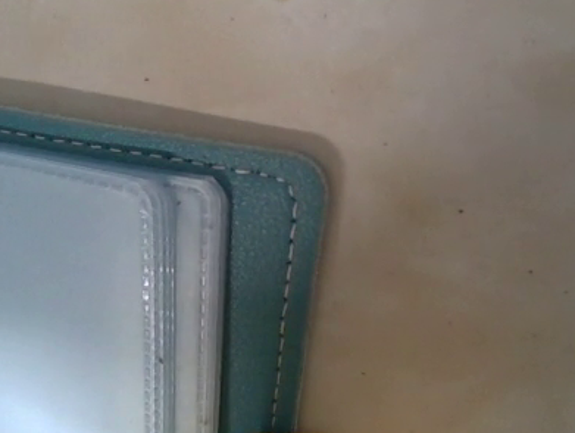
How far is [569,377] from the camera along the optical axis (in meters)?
0.07

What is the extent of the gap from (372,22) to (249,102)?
1.8 centimetres

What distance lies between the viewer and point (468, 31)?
0.07 metres

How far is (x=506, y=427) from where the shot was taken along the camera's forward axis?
0.08 metres

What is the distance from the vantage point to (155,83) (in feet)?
0.26

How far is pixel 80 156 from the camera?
0.08 meters

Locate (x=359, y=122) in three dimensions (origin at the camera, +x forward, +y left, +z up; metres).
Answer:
(0.072, -0.009, 0.011)

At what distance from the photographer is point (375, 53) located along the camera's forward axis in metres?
0.07

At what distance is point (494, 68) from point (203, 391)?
0.198 feet

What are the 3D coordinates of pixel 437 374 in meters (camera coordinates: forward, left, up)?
(0.080, -0.021, -0.022)

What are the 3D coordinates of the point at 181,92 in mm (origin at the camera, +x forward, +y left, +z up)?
(78, 14, 17)

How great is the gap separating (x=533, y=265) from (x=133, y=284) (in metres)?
0.05

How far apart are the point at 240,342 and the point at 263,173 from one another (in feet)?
0.08

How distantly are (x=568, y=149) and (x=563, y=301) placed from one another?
0.02 metres

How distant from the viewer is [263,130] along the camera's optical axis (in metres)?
0.08

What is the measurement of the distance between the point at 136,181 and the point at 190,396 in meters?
0.03

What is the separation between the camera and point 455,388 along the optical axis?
80 mm

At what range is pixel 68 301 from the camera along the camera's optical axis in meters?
0.09
